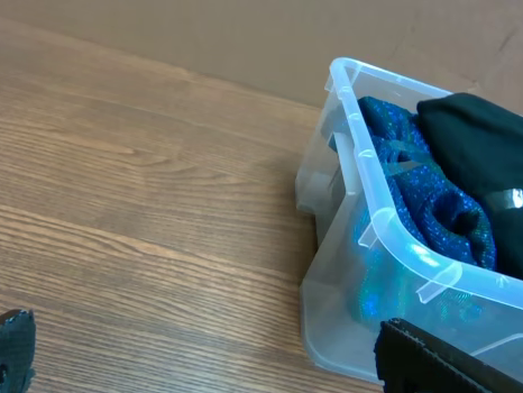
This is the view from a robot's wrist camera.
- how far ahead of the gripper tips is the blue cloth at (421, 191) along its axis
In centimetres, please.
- Approximately 13.5 centimetres.
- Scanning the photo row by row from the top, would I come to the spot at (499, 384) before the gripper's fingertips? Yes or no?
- No.
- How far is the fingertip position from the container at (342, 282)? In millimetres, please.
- Roughly 149 millimetres.
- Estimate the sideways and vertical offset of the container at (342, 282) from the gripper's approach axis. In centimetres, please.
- Right 8.1 centimetres / down 6.7 centimetres.
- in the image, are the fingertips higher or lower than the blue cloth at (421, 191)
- Lower.
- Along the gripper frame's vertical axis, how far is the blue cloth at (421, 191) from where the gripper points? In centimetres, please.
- Down 2.1 centimetres.
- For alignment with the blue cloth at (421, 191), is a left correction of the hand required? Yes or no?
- no
